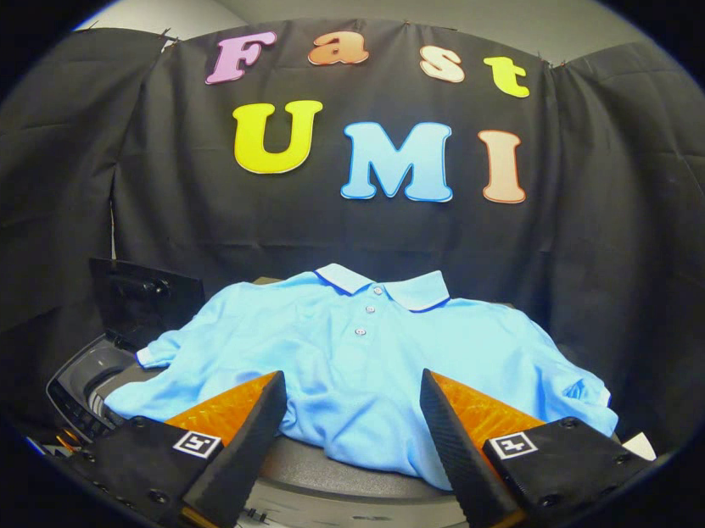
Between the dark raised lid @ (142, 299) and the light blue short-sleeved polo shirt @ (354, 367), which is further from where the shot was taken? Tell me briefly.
The dark raised lid, by depth.
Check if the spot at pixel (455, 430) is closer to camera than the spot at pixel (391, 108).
yep
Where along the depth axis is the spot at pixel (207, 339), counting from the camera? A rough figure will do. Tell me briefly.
Close to 7 inches.
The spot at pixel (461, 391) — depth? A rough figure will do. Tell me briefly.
Approximately 5 inches.
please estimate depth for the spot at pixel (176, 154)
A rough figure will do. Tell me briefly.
Maybe 31 inches.
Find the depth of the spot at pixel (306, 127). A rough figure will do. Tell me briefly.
Maybe 33 inches.
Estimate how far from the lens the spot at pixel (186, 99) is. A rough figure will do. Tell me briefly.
About 29 inches from the camera.
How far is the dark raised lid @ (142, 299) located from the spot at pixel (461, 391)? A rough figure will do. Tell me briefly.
It's about 21 inches.
